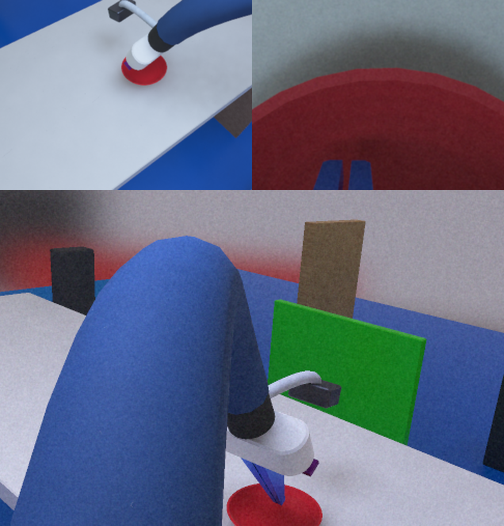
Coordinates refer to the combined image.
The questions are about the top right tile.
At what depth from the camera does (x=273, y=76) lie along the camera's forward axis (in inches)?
5.47

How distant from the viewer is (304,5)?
0.136 meters

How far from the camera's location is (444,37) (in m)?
0.136

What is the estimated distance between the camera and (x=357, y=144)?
0.136 m

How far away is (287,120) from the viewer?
0.124m

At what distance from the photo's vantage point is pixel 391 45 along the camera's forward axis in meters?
0.137

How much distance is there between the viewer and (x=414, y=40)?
0.448ft
